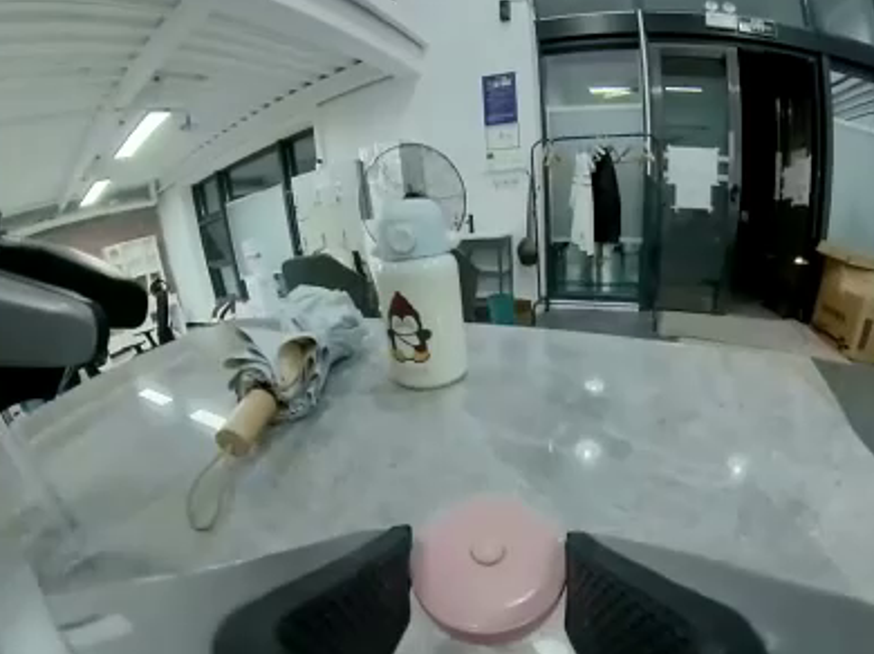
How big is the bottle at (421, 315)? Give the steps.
Physical size ≈ 18.0 cm
Endpoints: (411, 197), (427, 385)
Size in pixels = sqrt((427 - 411)^2 + (385 - 197)^2) = 189 px
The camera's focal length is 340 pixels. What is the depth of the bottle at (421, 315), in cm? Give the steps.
Depth = focal length * physical size / size in pixels = 340 * 18.0 / 189 = 32.4 cm
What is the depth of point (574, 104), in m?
2.498
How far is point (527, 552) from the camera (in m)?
0.096
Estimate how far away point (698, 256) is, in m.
2.674
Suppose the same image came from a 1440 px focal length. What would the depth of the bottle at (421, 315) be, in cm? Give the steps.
Depth = focal length * physical size / size in pixels = 1440 * 18.0 / 189 = 137.1 cm
